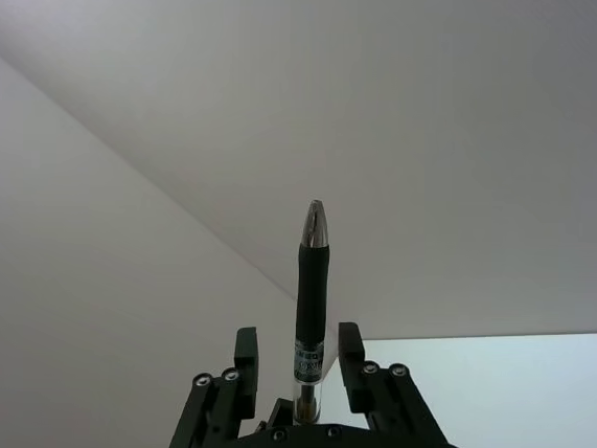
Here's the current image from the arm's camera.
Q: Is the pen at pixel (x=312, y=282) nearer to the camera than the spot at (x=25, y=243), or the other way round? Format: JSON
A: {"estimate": "pen at pixel (x=312, y=282)"}
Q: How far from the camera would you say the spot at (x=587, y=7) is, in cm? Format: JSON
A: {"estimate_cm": 21.4}
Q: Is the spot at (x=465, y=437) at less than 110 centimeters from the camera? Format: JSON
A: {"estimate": true}
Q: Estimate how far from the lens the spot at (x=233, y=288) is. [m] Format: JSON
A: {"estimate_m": 0.748}
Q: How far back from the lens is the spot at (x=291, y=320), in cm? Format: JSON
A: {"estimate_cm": 78.6}
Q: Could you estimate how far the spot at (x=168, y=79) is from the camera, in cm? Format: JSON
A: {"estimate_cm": 45.3}
